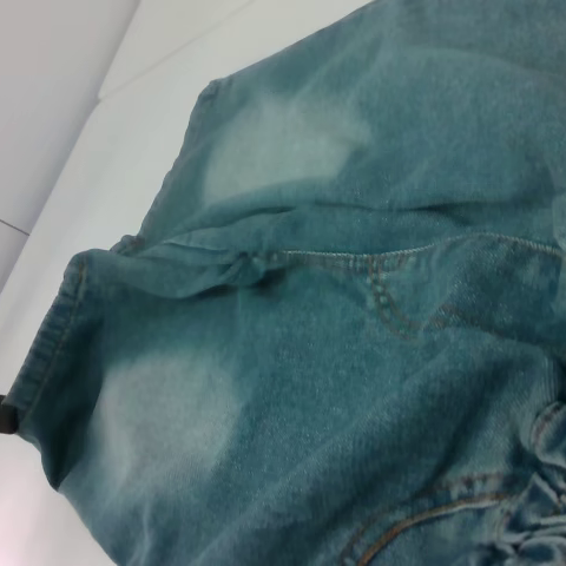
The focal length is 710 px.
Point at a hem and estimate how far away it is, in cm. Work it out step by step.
Pixel: (59, 320)
Opposite edges: (17, 413), (84, 266)
Apparent size = √((84 − 17)² + (413 − 266)²) = 162 px
True size ≈ 12.2 cm
Depth = focal length × true size / apparent size = 710 × 12.2 / 162 = 53.5 cm
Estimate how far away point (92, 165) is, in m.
0.830
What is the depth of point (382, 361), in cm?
30.3
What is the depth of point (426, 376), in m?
0.249
